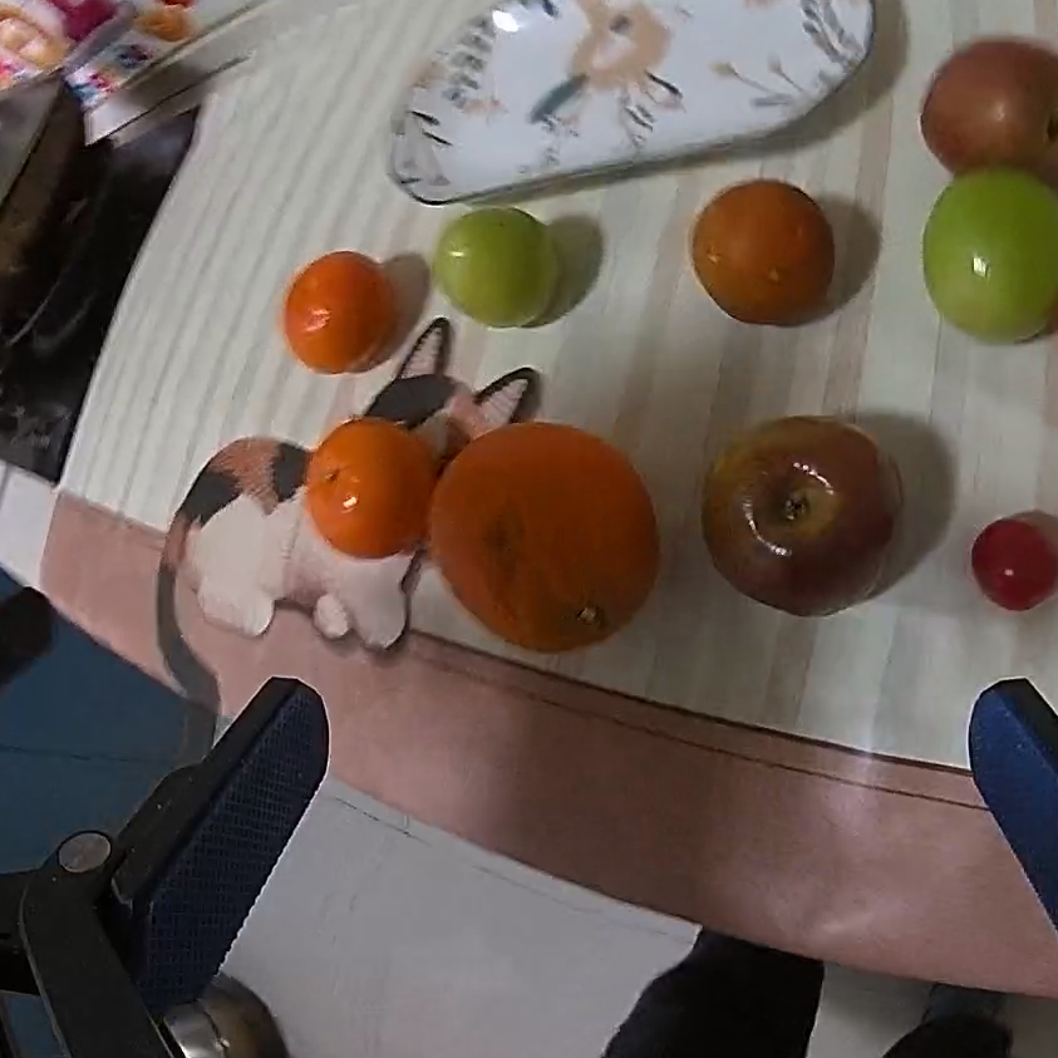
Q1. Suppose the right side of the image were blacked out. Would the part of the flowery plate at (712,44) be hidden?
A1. yes

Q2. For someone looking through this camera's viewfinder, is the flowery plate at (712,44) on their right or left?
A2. right

